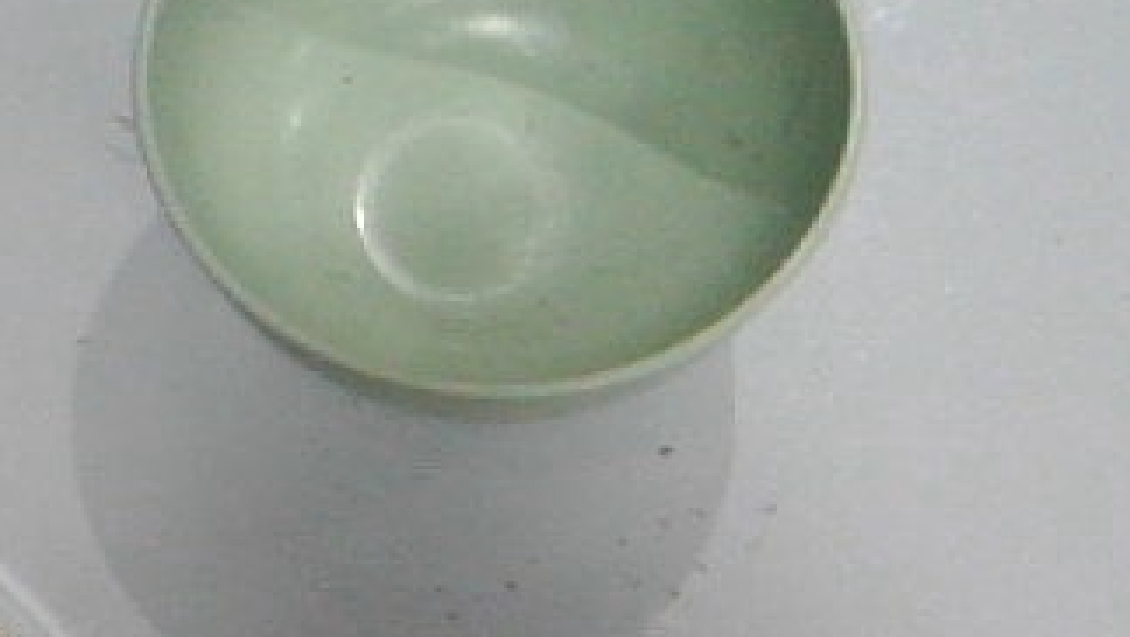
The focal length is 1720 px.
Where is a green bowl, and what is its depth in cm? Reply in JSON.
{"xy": [498, 82], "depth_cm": 36.5}
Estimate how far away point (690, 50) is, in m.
0.35
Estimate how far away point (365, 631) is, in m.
0.34
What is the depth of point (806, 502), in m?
0.35
